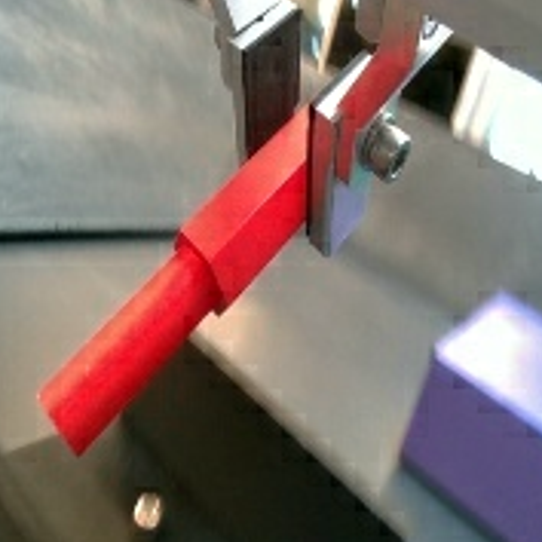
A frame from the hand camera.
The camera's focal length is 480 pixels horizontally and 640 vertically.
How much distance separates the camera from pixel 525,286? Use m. roughly 0.502 m
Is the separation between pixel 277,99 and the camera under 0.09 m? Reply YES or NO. NO
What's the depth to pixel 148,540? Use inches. roughly 6.2 in
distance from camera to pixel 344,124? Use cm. roughly 12.0 cm
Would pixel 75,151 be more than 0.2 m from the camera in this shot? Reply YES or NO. YES
